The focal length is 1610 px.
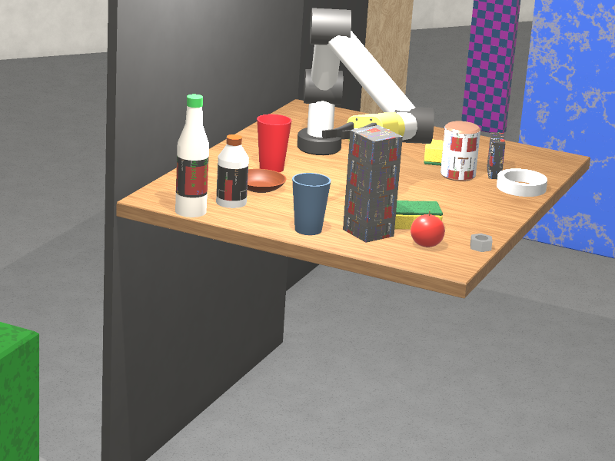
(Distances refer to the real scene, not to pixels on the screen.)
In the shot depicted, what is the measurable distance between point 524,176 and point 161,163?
75.8cm

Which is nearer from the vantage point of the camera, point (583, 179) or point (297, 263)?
point (297, 263)

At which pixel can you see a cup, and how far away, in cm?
[273,140], 330.0 cm

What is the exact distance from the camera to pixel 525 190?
3291 millimetres

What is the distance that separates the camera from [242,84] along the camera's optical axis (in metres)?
3.536

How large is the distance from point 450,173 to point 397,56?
2188 mm

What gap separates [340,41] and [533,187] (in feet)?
1.608

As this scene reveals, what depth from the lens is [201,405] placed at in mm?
3696

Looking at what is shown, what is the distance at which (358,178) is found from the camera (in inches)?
117.89

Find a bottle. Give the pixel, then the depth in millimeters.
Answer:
[192, 163], 3036 millimeters

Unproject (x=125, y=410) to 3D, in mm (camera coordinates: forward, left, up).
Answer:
(3349, 377, -374)

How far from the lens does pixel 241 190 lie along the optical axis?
3.130 meters

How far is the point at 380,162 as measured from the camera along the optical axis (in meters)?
2.964

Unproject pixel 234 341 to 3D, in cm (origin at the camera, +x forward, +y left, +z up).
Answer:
(379.2, 17.1, -26.1)

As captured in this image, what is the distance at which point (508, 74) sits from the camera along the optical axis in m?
5.654

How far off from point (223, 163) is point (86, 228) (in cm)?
166.1

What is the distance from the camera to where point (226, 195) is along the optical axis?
3.127 m

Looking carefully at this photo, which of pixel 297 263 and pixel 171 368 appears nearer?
pixel 171 368

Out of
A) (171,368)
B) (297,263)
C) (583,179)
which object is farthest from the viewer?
(583,179)
